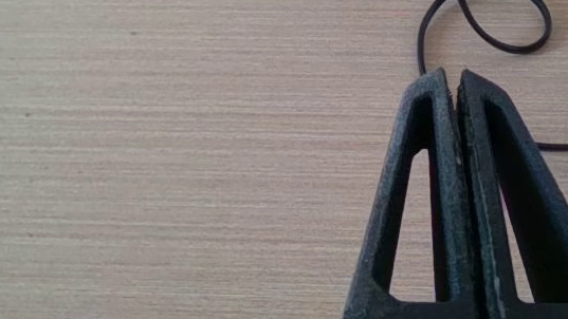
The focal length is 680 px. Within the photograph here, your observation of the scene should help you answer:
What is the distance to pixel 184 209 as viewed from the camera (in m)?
0.306

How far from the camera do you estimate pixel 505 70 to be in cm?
33.8

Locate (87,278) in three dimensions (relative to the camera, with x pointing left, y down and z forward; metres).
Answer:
(0.077, 0.047, 0.291)

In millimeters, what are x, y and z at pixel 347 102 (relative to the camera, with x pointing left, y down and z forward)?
(-31, -28, 334)

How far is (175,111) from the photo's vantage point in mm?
345

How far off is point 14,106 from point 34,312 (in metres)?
0.120

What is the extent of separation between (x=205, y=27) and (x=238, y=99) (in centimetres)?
6.1

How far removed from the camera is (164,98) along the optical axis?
352mm

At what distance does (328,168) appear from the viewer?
311 millimetres

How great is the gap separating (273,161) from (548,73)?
147mm

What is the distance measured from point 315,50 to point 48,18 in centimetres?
15.6

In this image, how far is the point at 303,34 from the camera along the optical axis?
1.215 feet

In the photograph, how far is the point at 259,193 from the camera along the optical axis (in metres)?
0.306

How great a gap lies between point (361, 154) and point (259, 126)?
52mm

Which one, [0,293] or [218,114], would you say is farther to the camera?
[218,114]

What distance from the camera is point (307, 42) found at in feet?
1.202

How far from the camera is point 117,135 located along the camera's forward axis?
0.339 metres

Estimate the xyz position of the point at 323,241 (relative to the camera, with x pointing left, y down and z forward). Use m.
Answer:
(-0.017, 0.034, 0.286)

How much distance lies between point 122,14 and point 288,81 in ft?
0.376

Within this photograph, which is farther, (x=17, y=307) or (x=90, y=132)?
(x=90, y=132)
